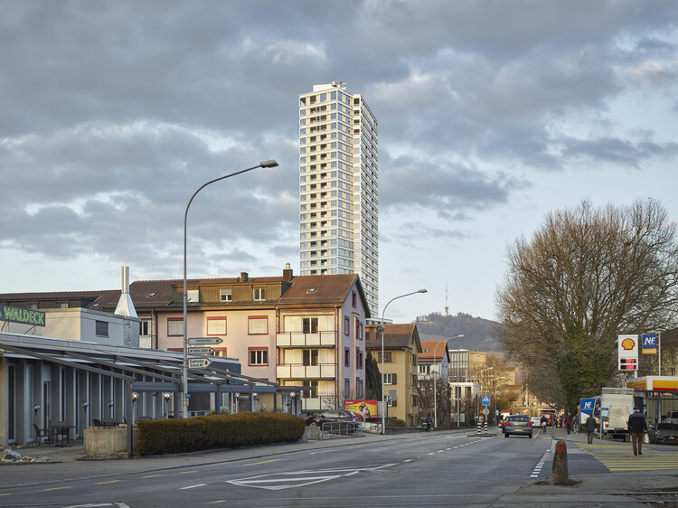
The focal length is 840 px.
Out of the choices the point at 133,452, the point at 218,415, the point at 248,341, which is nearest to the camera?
the point at 133,452

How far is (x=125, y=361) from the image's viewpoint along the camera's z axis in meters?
36.5

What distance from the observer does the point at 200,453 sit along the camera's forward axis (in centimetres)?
2794

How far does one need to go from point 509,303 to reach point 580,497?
42.8 m

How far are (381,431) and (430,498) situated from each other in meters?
41.0

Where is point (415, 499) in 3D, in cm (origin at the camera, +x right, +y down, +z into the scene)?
(127, 408, 1395)

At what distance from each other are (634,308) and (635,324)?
99cm

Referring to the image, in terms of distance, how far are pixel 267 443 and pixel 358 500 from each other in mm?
20403

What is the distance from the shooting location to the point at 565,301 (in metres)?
53.9

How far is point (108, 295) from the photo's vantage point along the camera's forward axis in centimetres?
7319

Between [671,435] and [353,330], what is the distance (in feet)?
124

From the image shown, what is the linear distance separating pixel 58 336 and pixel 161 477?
27.1 meters

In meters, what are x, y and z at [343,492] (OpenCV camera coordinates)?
(0.07, 4.36, 15.34)

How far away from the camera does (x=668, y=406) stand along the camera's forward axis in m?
48.2

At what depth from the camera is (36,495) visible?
15.0m

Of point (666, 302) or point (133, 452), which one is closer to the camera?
point (133, 452)

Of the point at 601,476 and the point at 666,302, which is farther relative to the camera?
the point at 666,302

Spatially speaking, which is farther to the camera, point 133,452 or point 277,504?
point 133,452

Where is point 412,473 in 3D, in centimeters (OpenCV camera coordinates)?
(175, 521, 1995)

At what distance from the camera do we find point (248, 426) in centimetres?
3144

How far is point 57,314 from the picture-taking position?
146ft

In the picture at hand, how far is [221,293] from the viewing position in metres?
71.1

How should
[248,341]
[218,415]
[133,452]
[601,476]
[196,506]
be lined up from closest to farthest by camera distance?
[196,506] → [601,476] → [133,452] → [218,415] → [248,341]
